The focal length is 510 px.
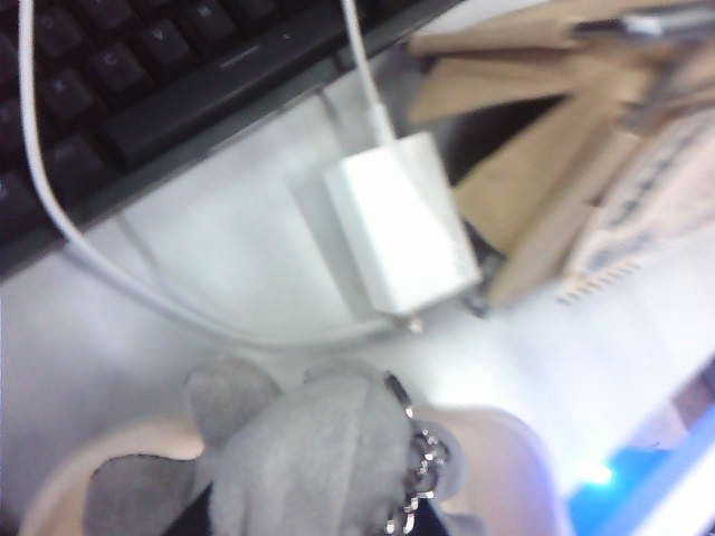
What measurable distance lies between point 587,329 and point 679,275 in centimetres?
7.5

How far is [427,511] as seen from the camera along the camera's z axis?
81 millimetres

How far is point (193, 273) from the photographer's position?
8.21 inches

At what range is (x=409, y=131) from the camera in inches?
9.72

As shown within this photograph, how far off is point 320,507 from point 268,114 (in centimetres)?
16.7

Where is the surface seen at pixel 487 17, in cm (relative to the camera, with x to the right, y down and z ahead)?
(6.3, -13.2, 26.8)

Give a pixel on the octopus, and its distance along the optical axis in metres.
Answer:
[303, 458], 0.083 metres

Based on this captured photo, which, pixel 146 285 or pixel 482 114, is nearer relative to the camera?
pixel 146 285

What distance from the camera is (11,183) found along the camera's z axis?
0.16 metres

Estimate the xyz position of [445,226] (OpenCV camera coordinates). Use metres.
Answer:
(0.032, -0.018, 0.209)

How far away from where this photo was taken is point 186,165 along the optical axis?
19.7cm

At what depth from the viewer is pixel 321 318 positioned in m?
0.22

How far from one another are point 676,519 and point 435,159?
0.24 meters

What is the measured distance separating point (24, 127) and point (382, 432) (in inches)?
6.07

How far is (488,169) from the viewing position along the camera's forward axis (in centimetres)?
19.7

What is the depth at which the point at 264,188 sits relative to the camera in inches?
8.71

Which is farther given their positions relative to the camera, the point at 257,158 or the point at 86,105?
the point at 257,158

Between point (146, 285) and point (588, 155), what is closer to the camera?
point (588, 155)
